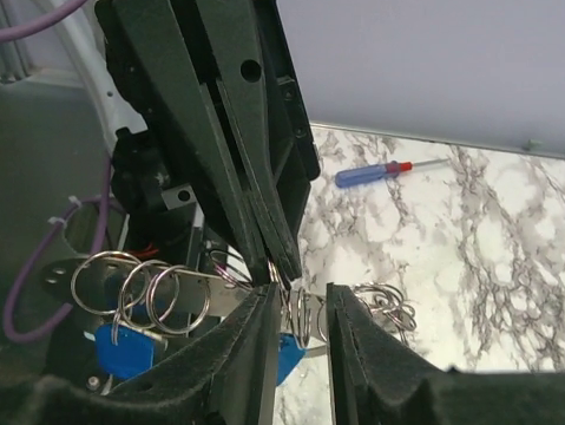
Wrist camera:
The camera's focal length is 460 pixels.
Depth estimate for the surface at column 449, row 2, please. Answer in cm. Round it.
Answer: ~63 centimeters
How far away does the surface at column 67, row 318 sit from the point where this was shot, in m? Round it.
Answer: ~0.46 meters
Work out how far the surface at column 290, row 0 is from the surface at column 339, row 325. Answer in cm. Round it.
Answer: ~62 centimeters
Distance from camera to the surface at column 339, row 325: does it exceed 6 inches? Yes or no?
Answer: No
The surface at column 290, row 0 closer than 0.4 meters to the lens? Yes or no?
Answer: No
